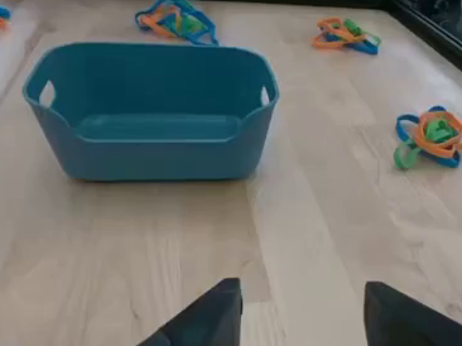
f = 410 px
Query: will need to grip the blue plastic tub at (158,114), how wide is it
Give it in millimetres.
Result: Maybe 137 millimetres.
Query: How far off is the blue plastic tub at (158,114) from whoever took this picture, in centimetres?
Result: I'd say 33.5 centimetres.
